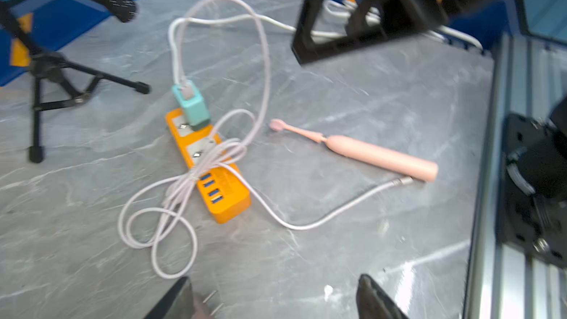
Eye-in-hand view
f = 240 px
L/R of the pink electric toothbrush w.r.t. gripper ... right
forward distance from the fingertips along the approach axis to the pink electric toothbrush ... 22.4cm
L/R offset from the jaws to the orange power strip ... left by 5.8cm
